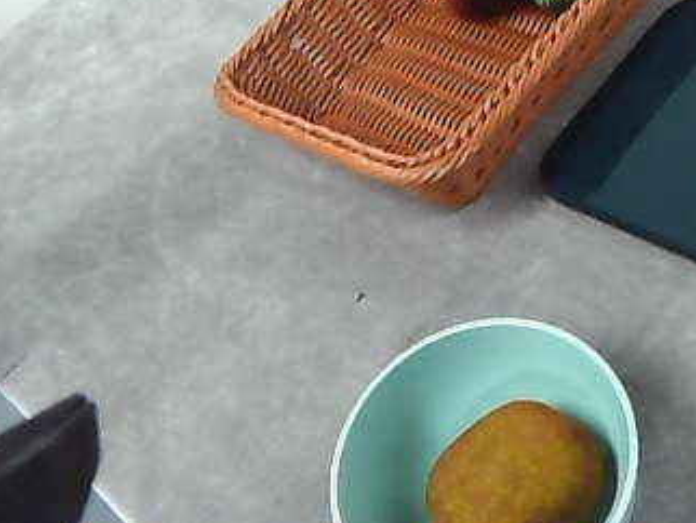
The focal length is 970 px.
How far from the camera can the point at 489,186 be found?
1.709 feet

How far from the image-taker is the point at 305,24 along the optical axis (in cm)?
59.0

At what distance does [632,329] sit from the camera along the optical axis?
43.7 cm

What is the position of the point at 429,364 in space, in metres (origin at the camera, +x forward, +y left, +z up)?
(0.409, -0.034, -0.043)

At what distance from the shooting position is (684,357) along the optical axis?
0.42m

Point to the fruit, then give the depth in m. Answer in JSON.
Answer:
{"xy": [522, 487], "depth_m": 0.365}

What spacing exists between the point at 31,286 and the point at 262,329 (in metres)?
0.17

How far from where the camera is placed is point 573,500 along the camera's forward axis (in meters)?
0.36

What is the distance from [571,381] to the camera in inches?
15.57

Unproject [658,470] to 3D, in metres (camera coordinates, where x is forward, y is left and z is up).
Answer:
(0.395, -0.127, -0.086)

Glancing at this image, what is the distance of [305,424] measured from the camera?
0.48m

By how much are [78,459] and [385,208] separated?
424mm

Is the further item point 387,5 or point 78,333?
point 387,5

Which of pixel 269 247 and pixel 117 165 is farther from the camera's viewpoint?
pixel 117 165

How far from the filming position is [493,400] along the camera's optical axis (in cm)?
41.6

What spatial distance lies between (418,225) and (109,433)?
190 mm

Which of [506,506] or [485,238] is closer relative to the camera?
[506,506]

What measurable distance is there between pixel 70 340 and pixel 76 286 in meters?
0.04
